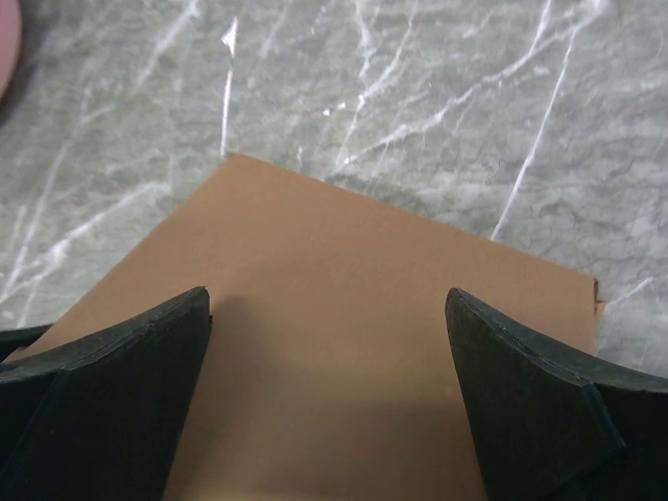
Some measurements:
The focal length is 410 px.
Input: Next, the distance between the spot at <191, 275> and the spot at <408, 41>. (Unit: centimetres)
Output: It comes to 20.0 centimetres.
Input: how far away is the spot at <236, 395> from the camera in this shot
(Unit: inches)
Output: Close to 5.6 inches.
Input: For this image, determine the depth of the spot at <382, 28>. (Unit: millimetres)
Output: 264 millimetres or so.
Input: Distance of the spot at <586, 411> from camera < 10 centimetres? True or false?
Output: true
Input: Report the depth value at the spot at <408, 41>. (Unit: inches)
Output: It's roughly 10.2 inches from the lens.
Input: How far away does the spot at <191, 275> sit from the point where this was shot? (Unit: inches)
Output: Its depth is about 6.5 inches.
